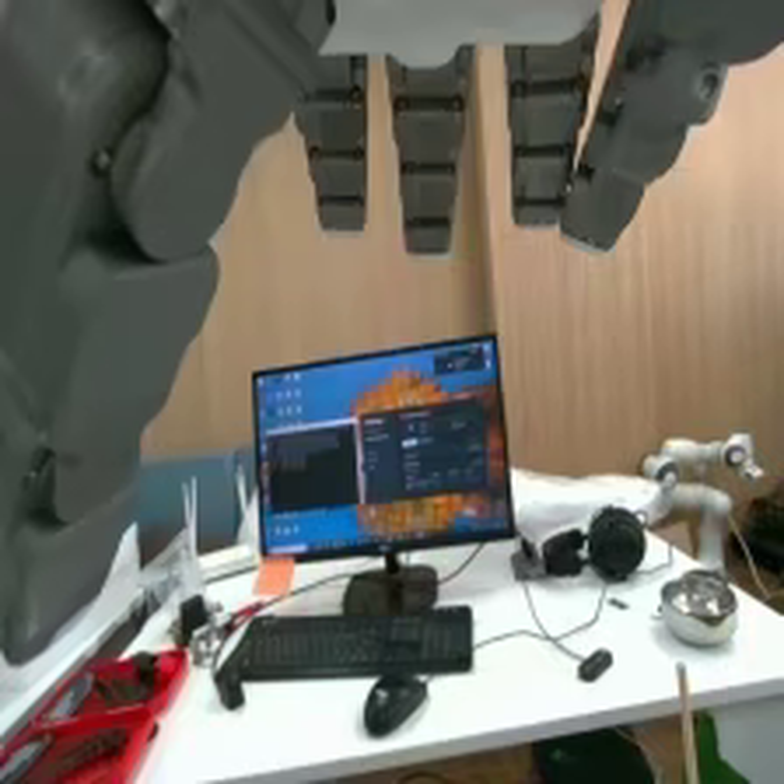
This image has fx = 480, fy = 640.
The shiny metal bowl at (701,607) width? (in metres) About 0.109 m.
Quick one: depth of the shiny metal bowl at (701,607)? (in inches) The shiny metal bowl at (701,607) sits about 29.9 in away.
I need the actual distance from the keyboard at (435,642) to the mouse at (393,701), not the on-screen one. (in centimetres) Somewhere around 16.7 cm.
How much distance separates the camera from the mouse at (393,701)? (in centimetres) Roughly 68.1 cm.
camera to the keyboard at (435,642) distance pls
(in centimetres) The camera is 83.2 cm from the keyboard at (435,642).
